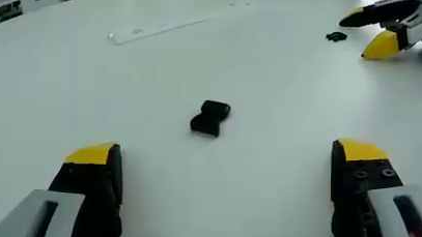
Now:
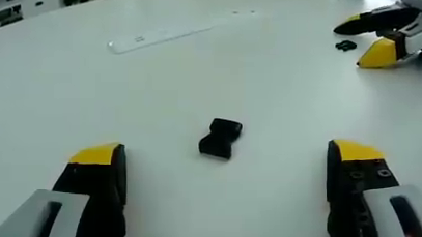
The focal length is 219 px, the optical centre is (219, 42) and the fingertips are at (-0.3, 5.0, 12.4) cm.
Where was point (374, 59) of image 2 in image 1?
[377, 51]
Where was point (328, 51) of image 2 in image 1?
[324, 43]
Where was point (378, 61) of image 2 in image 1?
[381, 53]
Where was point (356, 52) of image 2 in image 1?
[350, 43]
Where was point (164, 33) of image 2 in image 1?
[163, 25]
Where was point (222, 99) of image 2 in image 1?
[219, 91]
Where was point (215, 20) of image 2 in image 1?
[213, 12]
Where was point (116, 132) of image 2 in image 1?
[113, 129]
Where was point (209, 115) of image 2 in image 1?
[203, 99]
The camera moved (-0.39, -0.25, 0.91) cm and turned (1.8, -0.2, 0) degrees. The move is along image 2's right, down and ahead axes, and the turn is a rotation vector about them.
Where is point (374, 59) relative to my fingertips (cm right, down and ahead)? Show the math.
In image 1: (377, 51)
Lens distortion: too large to triangulate
Estimated depth ≈ 19.6 cm
Right of the camera ≈ 17.0 cm
Down from the camera ≈ 1.9 cm
From the fingertips = (right, down, depth) - fingertips = (17.0, 1.9, 19.6) - (-0.3, 5.0, 12.4) = (17.3, -3.1, 7.2) cm
Between the fingers? no
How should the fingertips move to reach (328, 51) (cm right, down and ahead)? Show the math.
In image 1: (324, 43)
Lens distortion: too large to triangulate
Estimated depth ≈ 24.9 cm
Right of the camera ≈ 13.5 cm
Down from the camera ≈ 1.1 cm
From the fingertips = (right, down, depth) - fingertips = (13.5, 1.1, 24.9) - (-0.3, 5.0, 12.4) = (13.8, -3.9, 12.5) cm
Between the fingers? no
